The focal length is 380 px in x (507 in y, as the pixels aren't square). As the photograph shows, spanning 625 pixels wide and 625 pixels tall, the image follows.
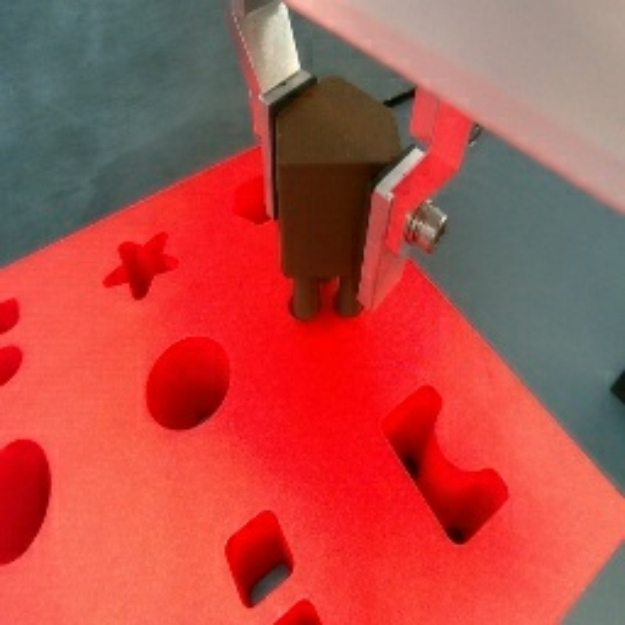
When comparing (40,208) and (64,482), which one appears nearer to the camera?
(64,482)

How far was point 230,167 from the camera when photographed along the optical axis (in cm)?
23.5

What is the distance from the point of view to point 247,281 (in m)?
0.186

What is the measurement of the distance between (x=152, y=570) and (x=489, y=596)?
106 millimetres

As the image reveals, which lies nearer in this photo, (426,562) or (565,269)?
(426,562)

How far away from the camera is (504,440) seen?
139mm

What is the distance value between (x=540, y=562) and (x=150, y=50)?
1.051ft

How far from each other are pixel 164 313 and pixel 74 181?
0.488 ft

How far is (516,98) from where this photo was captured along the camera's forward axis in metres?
0.061

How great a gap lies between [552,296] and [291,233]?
0.191m

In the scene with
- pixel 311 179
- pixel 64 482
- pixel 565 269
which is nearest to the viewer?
pixel 311 179

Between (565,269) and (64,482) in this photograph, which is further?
(565,269)

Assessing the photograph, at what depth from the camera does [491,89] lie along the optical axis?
0.063 metres

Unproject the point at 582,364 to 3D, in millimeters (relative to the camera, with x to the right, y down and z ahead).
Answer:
(154, 21, 210)

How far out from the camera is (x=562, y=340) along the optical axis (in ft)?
0.716

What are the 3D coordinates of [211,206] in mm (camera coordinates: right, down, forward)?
(-53, -46, 217)

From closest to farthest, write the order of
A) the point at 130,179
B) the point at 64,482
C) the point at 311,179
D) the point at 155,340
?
the point at 311,179 < the point at 64,482 < the point at 155,340 < the point at 130,179

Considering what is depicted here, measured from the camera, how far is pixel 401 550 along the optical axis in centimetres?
12.3

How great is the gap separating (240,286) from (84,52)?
0.639 feet

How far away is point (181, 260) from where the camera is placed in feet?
0.645

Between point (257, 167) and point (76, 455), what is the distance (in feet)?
0.497

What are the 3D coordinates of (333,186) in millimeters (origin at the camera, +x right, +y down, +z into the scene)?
(9, -30, 118)

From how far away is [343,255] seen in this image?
0.133 metres
